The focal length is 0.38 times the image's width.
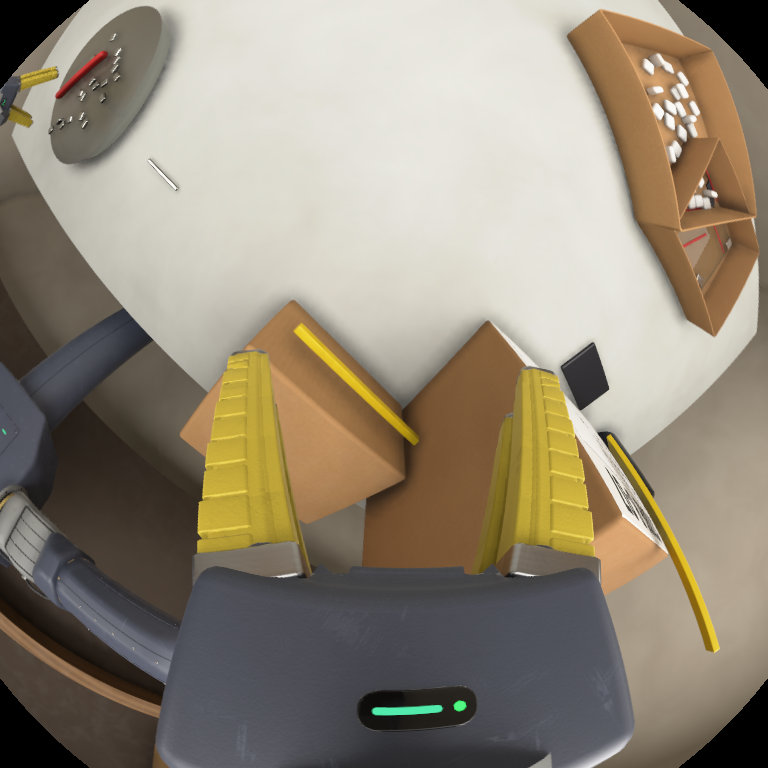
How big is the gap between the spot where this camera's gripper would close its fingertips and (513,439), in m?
0.064

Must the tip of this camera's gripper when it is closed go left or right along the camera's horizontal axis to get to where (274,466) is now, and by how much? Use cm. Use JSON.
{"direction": "left", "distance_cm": 3.6}

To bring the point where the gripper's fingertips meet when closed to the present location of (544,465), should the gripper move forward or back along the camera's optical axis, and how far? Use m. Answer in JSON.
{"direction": "back", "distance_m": 0.069}

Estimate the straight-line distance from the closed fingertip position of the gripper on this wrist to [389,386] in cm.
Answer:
50.0

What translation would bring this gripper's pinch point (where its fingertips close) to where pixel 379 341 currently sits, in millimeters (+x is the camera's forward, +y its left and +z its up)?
(442, 15, 91)

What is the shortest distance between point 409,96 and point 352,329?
0.471 meters

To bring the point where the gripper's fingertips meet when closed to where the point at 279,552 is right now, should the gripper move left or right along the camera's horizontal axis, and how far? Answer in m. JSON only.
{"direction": "left", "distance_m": 0.027}

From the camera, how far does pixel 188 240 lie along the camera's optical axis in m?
0.459

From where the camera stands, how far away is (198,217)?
435 millimetres

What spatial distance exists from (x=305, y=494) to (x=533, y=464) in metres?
0.518

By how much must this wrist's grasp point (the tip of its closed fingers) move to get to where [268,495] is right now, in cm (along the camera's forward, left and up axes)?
(-8.1, 3.4, -2.3)

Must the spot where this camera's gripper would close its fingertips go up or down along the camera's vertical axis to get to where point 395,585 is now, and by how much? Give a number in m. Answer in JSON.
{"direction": "down", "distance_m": 0.035}

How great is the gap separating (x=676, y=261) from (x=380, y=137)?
667mm

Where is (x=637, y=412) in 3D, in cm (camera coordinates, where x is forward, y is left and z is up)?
(69.0, -82.1, -9.2)

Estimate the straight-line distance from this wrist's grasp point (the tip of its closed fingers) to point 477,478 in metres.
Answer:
0.269

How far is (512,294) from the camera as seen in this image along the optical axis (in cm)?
52.5

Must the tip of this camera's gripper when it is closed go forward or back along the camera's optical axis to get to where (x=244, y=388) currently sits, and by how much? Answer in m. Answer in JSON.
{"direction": "back", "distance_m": 0.045}

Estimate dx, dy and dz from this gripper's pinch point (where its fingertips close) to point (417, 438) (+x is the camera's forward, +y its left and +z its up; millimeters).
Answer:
(390, -57, -97)

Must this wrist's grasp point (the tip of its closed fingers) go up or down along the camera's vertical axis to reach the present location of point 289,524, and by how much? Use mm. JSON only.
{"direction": "down", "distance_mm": 28}

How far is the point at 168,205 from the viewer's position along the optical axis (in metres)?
0.411
